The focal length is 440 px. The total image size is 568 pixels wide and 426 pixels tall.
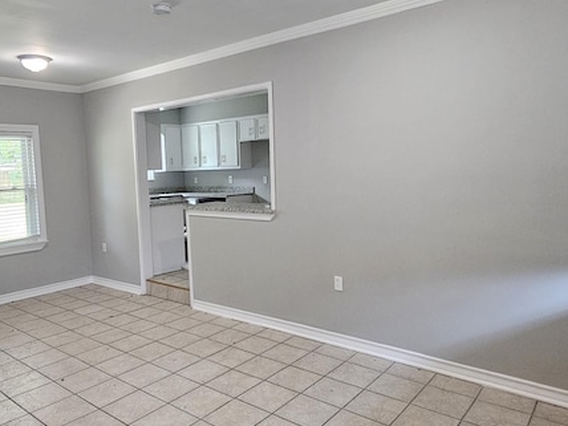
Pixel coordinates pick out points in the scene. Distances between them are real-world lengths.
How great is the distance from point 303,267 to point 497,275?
1.44 m

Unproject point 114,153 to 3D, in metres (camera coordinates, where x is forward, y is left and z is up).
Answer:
(5.13, 2.03, 0.71)

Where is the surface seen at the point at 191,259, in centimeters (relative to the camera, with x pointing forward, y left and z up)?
(448, 96, -48)

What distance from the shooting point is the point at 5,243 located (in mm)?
4795

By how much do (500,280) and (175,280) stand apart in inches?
133

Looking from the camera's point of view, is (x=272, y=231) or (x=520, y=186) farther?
(x=272, y=231)

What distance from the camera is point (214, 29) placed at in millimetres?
3374

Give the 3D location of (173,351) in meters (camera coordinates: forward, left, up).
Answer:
(3.46, 0.88, -1.10)

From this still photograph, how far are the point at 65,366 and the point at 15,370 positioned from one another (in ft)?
1.17

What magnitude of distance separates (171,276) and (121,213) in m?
0.98

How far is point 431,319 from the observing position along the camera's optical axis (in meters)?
3.06

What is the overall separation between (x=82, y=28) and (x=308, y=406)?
3.06 metres

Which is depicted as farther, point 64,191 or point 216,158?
point 216,158

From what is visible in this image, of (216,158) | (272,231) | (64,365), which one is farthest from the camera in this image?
(216,158)

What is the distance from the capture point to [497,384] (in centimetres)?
284

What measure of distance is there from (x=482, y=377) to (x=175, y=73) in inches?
146

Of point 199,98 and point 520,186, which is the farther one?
point 199,98

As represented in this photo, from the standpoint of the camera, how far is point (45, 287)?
5162mm

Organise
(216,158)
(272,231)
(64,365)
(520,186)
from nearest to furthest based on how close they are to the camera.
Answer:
(520,186), (64,365), (272,231), (216,158)

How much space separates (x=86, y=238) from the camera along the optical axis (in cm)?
556

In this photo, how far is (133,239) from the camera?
507 cm

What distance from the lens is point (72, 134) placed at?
533 cm

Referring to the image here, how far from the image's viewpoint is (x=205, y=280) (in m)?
4.39
